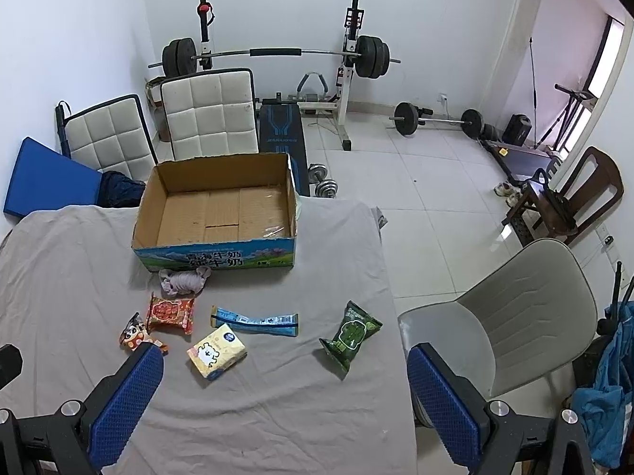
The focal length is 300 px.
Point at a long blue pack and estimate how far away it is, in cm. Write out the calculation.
Location: (255, 324)
Endpoints: (211, 318), (298, 326)
Size in pixels = √((298 − 211)² + (326 − 318)²) = 87 px
Real size ≈ 16.5 cm
Depth = focal length × real size / size in pixels = 300 × 16.5 / 87 = 56.9 cm
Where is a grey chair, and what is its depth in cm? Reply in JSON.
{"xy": [515, 318], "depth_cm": 69.9}
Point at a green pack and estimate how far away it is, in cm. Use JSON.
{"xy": [350, 335], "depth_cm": 49.2}
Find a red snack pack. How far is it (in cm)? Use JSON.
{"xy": [171, 314], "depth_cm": 51.7}
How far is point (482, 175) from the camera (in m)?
1.972
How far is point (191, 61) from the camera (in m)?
1.519
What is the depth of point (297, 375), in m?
0.487
